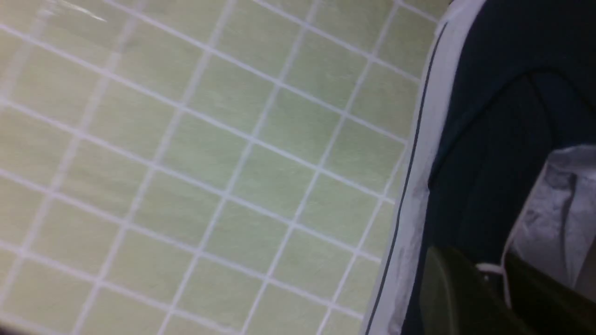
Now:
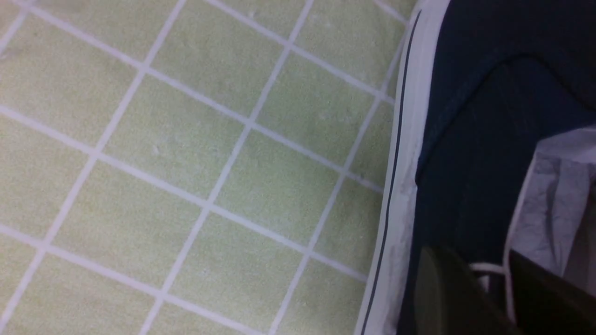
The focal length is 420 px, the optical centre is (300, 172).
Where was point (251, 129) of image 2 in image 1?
[279, 87]
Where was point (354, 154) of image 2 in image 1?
[352, 102]
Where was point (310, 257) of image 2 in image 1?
[321, 173]
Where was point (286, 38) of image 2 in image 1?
[303, 20]
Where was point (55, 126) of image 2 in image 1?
[157, 90]
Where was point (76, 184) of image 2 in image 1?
[172, 126]
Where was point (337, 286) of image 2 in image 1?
[339, 191]
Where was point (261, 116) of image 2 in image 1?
[286, 78]
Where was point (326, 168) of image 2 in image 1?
[332, 112]
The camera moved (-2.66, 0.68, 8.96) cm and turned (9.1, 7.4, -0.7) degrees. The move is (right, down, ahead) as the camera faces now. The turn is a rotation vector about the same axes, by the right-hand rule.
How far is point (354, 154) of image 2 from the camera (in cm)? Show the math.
Same point in image 1: (352, 102)
Lens distortion: small
Corrected for the turn = (352, 102) rotated by (-9.1, -7.4, 0.7) degrees = (297, 170)
Shift in x = 297 - 354 = -57 px
Pixels from centre = 297 - 300 = -3 px
Depth = (focal length × move right - pixels from centre × move ahead) / shift = (420 × (-2.66) - (-3) × 8.96) / (-57) = (-1117.2 - (-26.88)) / (-57) = -1090.32 / (-57) = 19.1 cm
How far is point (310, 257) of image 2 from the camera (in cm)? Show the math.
Same point in image 1: (321, 173)
Lens distortion: small
Corrected for the turn = (321, 173) rotated by (-9.1, -7.4, 0.7) degrees = (266, 240)
Shift in x = 266 - 310 = -44 px
Pixels from centre = 266 - 300 = -34 px
Depth = (focal length × move right - pixels from centre × move ahead) / shift = (420 × (-2.66) - (-34) × 8.96) / (-44) = (-1117.2 - (-304.64)) / (-44) = -812.56 / (-44) = 18.5 cm
